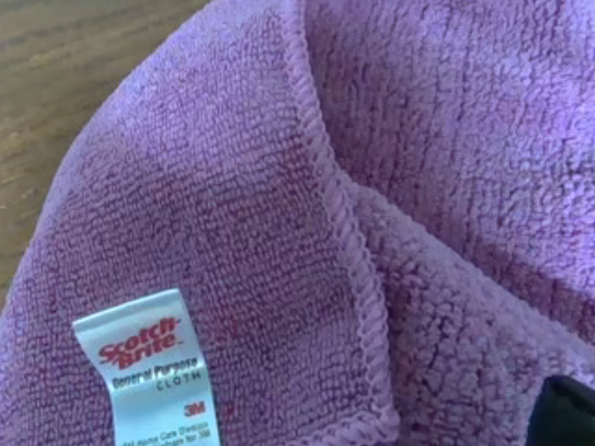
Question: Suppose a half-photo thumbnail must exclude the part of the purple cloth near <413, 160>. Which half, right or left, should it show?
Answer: left

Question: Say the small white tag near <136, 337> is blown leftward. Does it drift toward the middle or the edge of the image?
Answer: the edge

